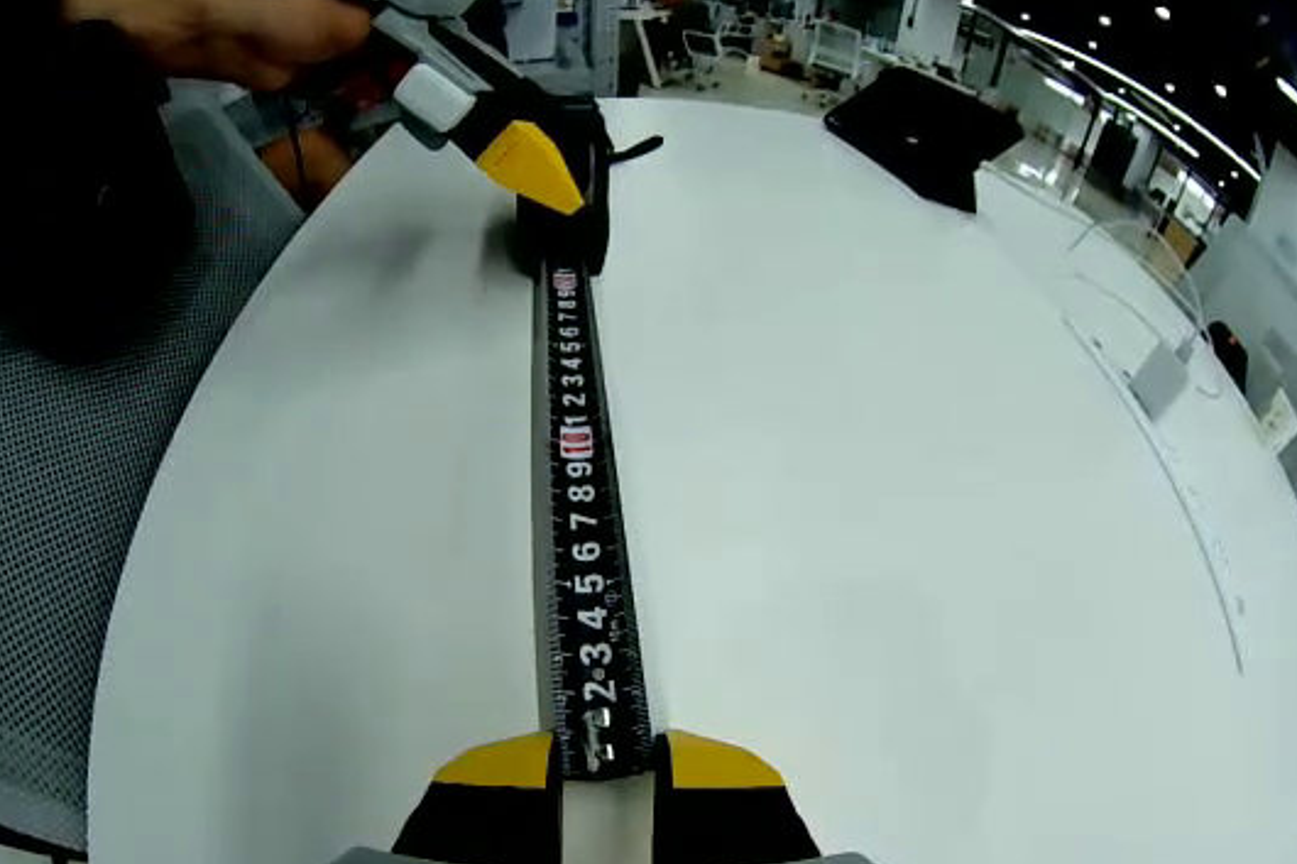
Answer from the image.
The tape measure width? Roughly is fine.
Answer:
Close to 23 millimetres.
depth of the tape measure
Roughly is fine.
Answer:
It's 111 millimetres away.
